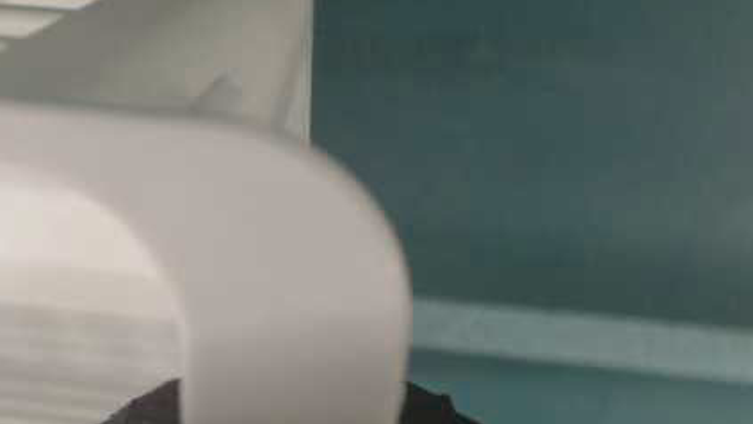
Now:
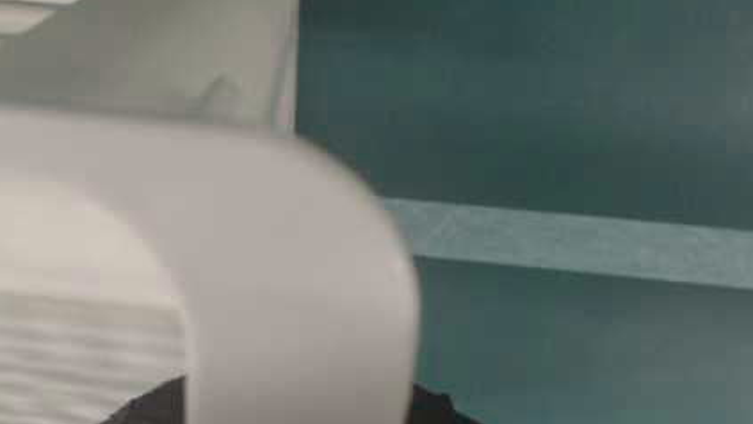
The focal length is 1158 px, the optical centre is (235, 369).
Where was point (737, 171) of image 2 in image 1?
[721, 281]
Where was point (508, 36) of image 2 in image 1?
[515, 162]
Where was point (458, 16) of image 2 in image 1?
[471, 145]
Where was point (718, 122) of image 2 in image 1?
[703, 238]
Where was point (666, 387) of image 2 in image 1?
out of view
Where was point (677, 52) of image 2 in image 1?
[666, 179]
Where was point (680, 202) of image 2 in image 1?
[671, 306]
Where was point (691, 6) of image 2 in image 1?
[678, 140]
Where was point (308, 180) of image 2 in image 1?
moved
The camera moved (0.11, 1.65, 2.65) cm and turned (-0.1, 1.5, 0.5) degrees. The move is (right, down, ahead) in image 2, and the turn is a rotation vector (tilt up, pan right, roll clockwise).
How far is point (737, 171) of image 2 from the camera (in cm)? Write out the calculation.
Same point in image 1: (721, 281)
Lens distortion: small
Without the rotation = (721, 281) rotated by (0.1, -1.5, -0.5) degrees = (685, 276)
Parallax in y = 276 - 171 = 105 px
Pixels from centre = 276 - 369 = -93 px
Depth = (focal length * move down - pixels from centre * move ahead) / parallax = (1158 * 1.65 - (-93) * 2.65) / 105 = (1910.7 - (-246.45)) / 105 = 2157.15 / 105 = 20.5 cm
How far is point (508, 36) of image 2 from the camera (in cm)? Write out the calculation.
Same point in image 1: (515, 162)
Lens distortion: small
Without the rotation = (515, 162) rotated by (0.1, -1.5, -0.5) degrees = (481, 159)
Parallax in y = 159 - 36 = 123 px
Pixels from centre = 159 - 369 = -210 px
Depth = (focal length * move down - pixels from centre * move ahead) / parallax = (1158 * 1.65 - (-210) * 2.65) / 123 = (1910.7 - (-556.5)) / 123 = 2467.2 / 123 = 20.1 cm
